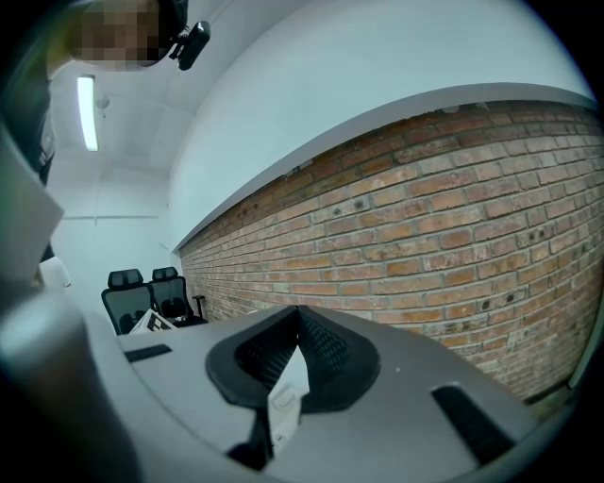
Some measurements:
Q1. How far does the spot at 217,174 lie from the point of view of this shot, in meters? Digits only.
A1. 0.783

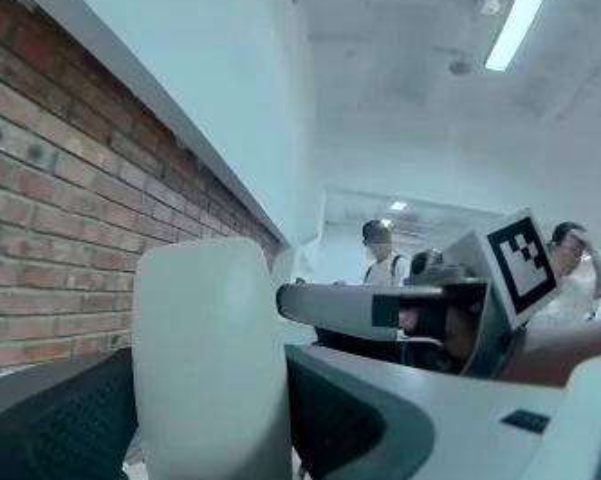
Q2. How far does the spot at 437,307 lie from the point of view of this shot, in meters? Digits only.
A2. 0.174

